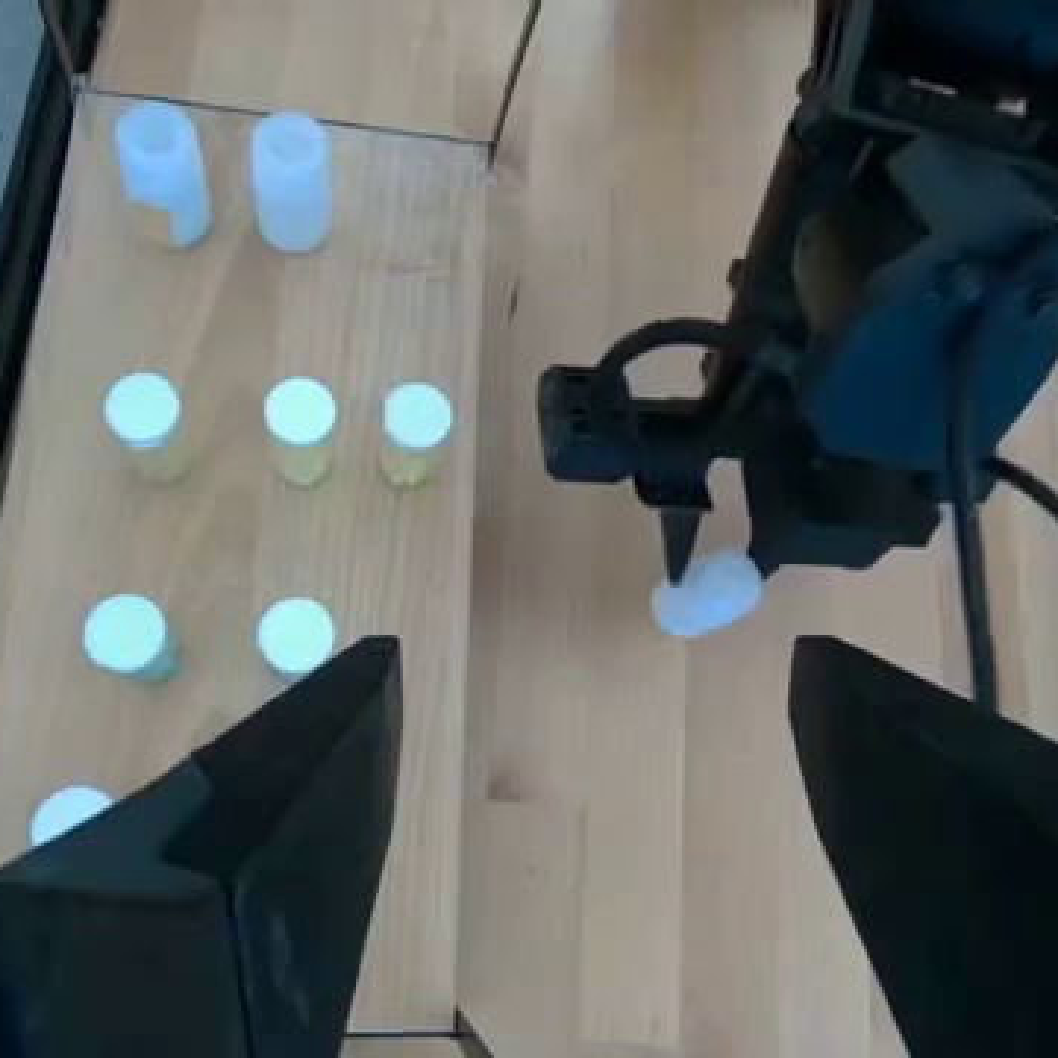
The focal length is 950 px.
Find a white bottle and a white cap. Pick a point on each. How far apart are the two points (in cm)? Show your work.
White bottle: at (292, 148), depth ≈ 38.9 cm
White cap: at (298, 621), depth ≈ 33.7 cm
Offset across the image ≈ 18.9 cm
Depth offset = 38.9 − 33.7 = 5.2 cm
Straight-line distance = √(offset across the image² + depth offset²) = √(18.9² + 5.2²) = 19.6 cm
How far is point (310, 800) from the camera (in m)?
0.074
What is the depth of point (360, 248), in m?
0.451
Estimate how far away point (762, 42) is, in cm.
58.5
